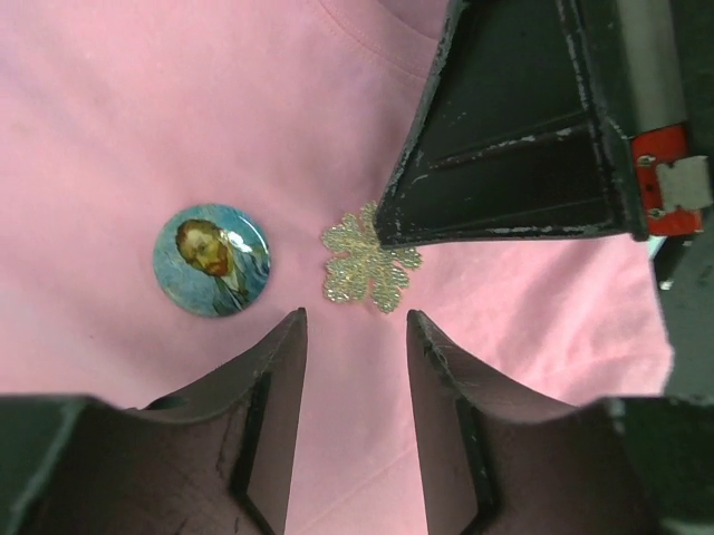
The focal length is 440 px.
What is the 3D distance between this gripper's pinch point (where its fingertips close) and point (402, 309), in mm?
27

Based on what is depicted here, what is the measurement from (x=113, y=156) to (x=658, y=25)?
172 mm

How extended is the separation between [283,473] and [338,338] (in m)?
0.067

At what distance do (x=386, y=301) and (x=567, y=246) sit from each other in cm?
7.7

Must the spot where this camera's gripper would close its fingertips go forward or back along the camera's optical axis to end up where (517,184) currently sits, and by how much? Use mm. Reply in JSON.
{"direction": "back", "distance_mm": 36}

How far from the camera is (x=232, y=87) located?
6.65 inches

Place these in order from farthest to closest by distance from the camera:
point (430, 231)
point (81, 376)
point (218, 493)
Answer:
point (81, 376) > point (430, 231) > point (218, 493)

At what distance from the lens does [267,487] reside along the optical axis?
0.298ft

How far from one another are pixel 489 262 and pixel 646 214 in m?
0.091

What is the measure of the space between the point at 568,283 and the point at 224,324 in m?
0.136

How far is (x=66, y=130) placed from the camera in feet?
0.537

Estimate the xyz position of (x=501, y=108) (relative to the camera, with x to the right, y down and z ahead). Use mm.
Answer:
(35, -41, 109)

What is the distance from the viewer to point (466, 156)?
12.0 centimetres

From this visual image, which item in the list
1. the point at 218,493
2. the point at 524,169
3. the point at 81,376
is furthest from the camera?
the point at 81,376

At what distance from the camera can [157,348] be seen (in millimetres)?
165

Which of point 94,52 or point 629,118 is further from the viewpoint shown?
point 94,52

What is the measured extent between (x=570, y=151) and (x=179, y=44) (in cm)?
14.9

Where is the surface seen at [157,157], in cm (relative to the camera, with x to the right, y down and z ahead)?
(-7.8, -4.4, 16.6)

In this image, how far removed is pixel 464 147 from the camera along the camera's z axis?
11.9cm

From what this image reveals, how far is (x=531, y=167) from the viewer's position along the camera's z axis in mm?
110

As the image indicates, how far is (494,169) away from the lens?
11.6 cm

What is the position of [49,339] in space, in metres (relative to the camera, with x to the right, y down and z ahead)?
(-0.117, 0.026, 0.162)

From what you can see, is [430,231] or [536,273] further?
[536,273]

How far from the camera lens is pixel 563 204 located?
10.7 cm

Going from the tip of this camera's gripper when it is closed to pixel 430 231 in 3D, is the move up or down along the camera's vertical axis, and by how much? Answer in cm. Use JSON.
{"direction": "up", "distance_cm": 3.0}

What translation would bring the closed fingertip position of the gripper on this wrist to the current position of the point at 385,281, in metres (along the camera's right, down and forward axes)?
(0.011, -0.014, 0.020)

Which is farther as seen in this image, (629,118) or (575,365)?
(575,365)
